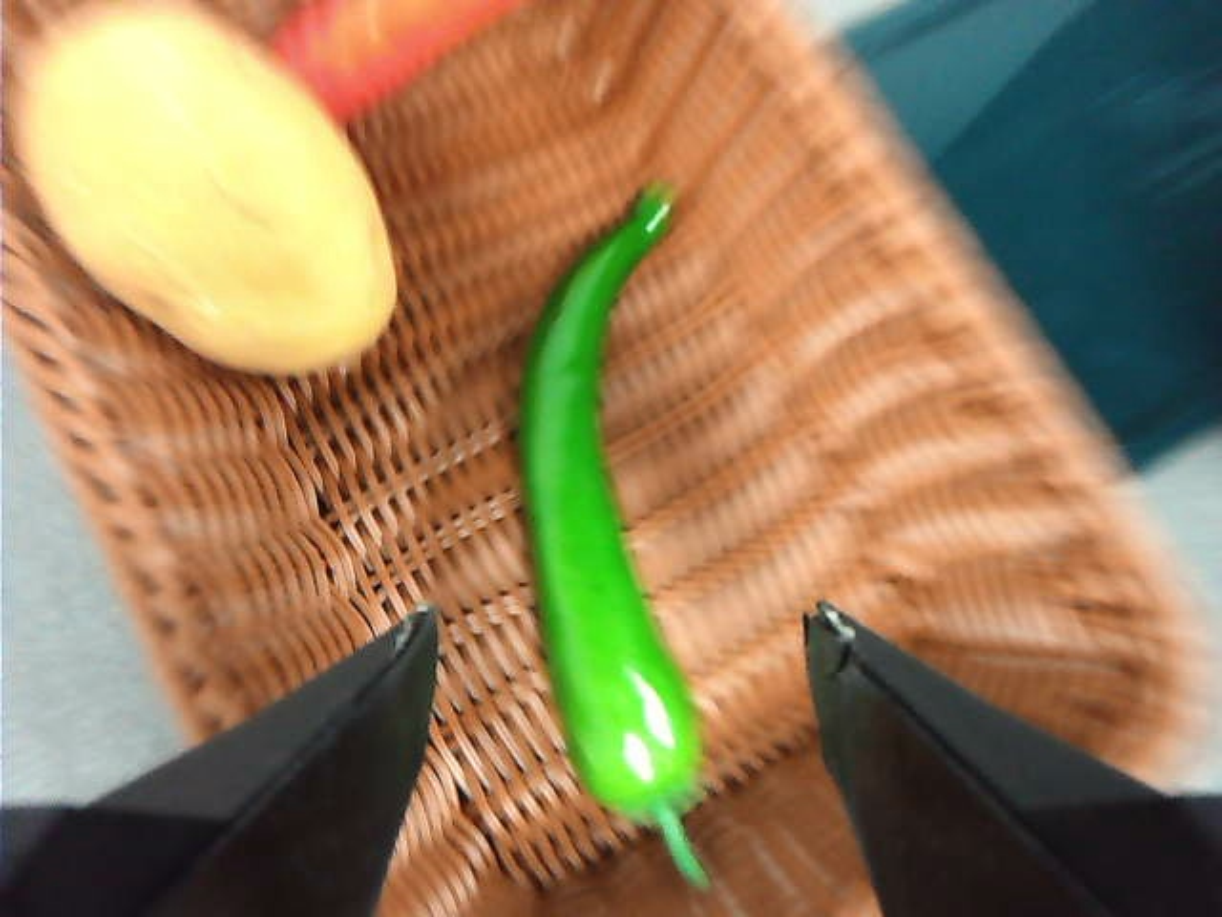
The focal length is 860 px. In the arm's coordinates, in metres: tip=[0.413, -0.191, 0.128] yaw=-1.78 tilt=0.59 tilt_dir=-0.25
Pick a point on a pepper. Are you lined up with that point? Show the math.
Pepper: at (587, 556)
Spot straight below the gripper: (617, 646)
Error right in the image ≈ -0.007 m
Error up in the image ≈ 0.022 m
Image right, in the arm's axes = (cos(yaw), sin(yaw)) = (cos(-1.78), sin(-1.78)) = (-0.208, -0.978)
Image up, in the arm's axes = (-sin(yaw), cos(yaw)) = (0.978, -0.208)
Move = error right * image right + error up * image up = -0.007 * (-0.208, -0.978) + 0.022 * (0.978, -0.208) = (0.023, 0.002) m
New position = tip + move = (0.413, -0.191) + (0.023, 0.002) = (0.436, -0.189) m
Length of the move = sqrt(0.023^2 + 0.002^2) = 0.023 m
Lined up (within 0.02 m)? 0.023 >= 0.02, so no
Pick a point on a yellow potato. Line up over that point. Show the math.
Yellow potato: at (201, 193)
Spot straight below the gripper: (617, 646)
Error right in the image ≈ -0.090 m
Error up in the image ≈ 0.095 m
Image right, in the arm's axes = (cos(yaw), sin(yaw)) = (cos(-1.78), sin(-1.78)) = (-0.208, -0.978)
Image up, in the arm's axes = (-sin(yaw), cos(yaw)) = (0.978, -0.208)
Move = error right * image right + error up * image up = -0.090 * (-0.208, -0.978) + 0.095 * (0.978, -0.208) = (0.112, 0.068) m
New position = tip + move = (0.413, -0.191) + (0.112, 0.068) = (0.525, -0.123) m
Length of the move = sqrt(0.112^2 + 0.068^2) = 0.131 m
Lined up before the move (within 0.02 m)? 0.131 >= 0.02, so no
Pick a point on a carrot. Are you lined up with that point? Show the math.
Carrot: at (371, 33)
Spot straight below the gripper: (617, 646)
Error right in the image ≈ -0.064 m
Error up in the image ≈ 0.159 m
Image right, in the arm's axes = (cos(yaw), sin(yaw)) = (cos(-1.78), sin(-1.78)) = (-0.208, -0.978)
Image up, in the arm's axes = (-sin(yaw), cos(yaw)) = (0.978, -0.208)
Move = error right * image right + error up * image up = -0.064 * (-0.208, -0.978) + 0.159 * (0.978, -0.208) = (0.169, 0.030) m
New position = tip + move = (0.413, -0.191) + (0.169, 0.030) = (0.582, -0.161) m
Length of the move = sqrt(0.169^2 + 0.030^2) = 0.172 m
Lined up (within 0.02 m)? 0.172 >= 0.02, so no
